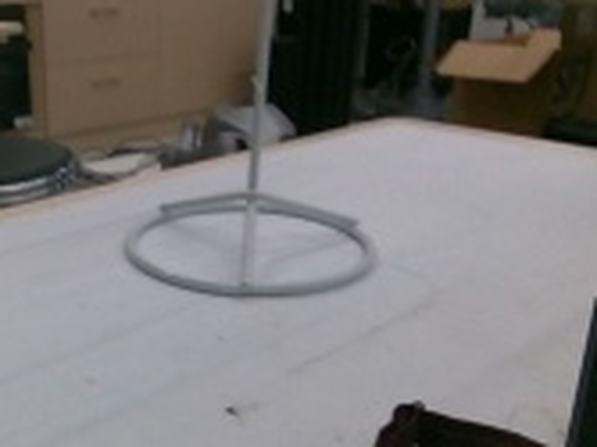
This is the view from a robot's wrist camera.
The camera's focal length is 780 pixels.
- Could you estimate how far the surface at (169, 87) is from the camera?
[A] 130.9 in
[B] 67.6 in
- [A]
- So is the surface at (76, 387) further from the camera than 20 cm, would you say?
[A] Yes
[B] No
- [A]
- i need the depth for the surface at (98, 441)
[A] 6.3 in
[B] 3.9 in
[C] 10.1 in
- [C]
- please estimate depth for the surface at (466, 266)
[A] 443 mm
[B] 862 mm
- [A]
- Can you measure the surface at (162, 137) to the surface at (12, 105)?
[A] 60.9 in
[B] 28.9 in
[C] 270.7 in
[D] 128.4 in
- [B]
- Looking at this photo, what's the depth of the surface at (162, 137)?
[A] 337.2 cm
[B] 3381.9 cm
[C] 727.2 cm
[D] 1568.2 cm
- [A]
